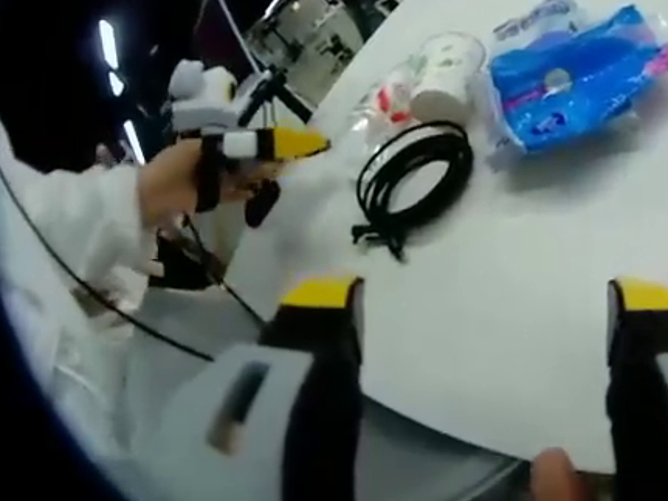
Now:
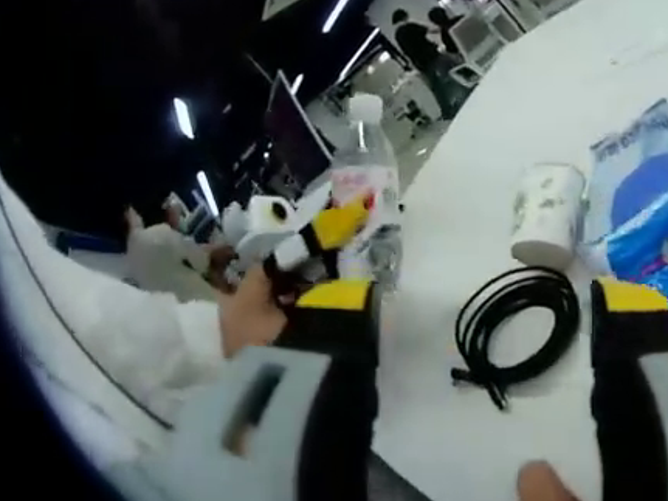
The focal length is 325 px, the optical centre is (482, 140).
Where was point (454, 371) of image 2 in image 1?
[355, 228]
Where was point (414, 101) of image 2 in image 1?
[338, 35]
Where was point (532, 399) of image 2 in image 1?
[428, 247]
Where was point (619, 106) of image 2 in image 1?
[526, 5]
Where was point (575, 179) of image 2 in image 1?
[475, 48]
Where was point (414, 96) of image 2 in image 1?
[338, 30]
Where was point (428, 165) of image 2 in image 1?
[346, 74]
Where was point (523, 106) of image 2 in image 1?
[439, 14]
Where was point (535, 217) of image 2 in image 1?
[433, 73]
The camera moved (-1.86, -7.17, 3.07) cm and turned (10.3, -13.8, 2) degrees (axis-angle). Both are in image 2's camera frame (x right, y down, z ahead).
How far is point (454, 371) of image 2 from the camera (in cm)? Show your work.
In image 1: (355, 228)
Lens distortion: too large to triangulate
Estimated depth ≈ 22.6 cm
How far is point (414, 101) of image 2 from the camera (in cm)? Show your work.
In image 1: (338, 35)
Lens distortion: too large to triangulate
Estimated depth ≈ 470.6 cm
